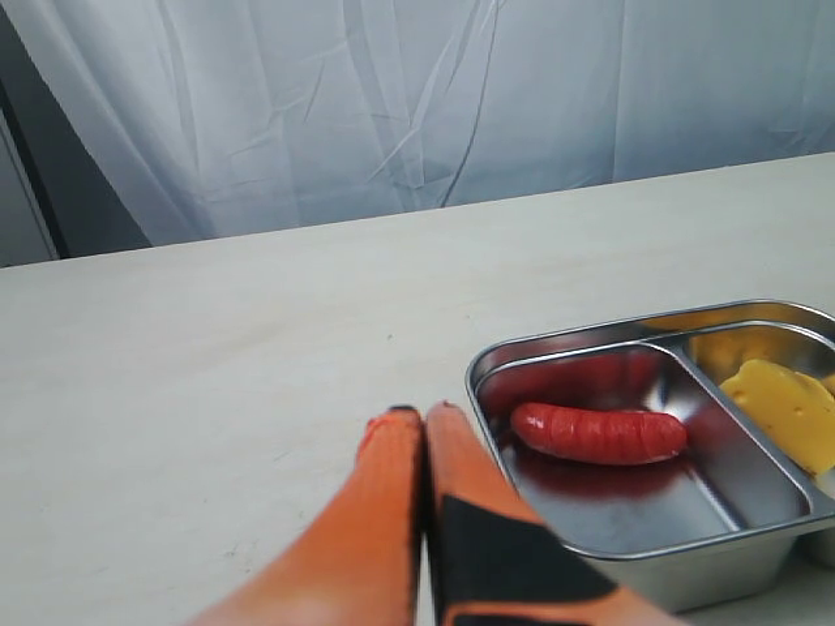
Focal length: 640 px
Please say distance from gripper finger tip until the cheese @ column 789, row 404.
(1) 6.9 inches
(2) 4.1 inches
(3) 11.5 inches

3

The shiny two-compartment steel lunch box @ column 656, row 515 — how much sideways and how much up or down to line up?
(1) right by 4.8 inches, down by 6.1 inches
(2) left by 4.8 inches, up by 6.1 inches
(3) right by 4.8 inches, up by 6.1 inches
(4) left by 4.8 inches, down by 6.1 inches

1

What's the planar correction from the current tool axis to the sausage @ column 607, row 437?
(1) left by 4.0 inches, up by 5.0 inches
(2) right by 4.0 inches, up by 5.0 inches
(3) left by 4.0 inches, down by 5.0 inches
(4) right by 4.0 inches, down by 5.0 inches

4

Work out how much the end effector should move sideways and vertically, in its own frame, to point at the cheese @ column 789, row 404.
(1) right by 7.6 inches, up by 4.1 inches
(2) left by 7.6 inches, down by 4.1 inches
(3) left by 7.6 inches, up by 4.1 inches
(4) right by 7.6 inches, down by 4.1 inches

4

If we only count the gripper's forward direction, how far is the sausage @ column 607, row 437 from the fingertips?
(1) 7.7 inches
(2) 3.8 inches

1

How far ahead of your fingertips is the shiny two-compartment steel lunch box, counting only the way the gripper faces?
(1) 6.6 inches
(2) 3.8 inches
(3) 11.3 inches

1

